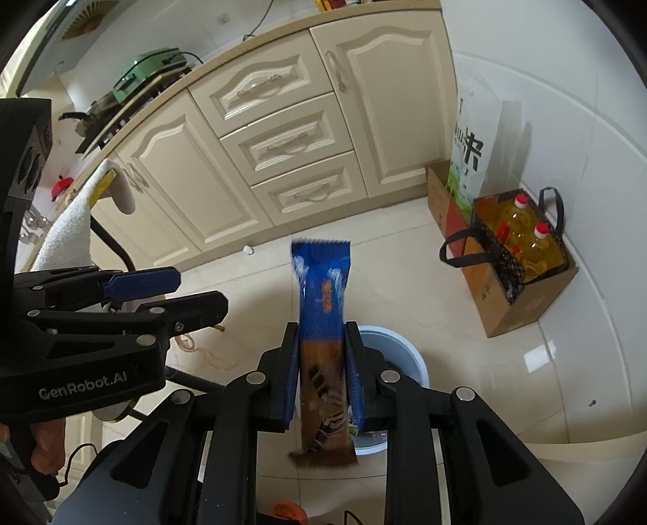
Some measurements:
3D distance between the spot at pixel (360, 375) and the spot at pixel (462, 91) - 0.670 m
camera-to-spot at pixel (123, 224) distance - 0.898 m
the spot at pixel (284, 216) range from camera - 0.972 m
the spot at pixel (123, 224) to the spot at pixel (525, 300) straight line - 1.466 m
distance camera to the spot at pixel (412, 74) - 0.537 m
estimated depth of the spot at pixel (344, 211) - 0.975 m
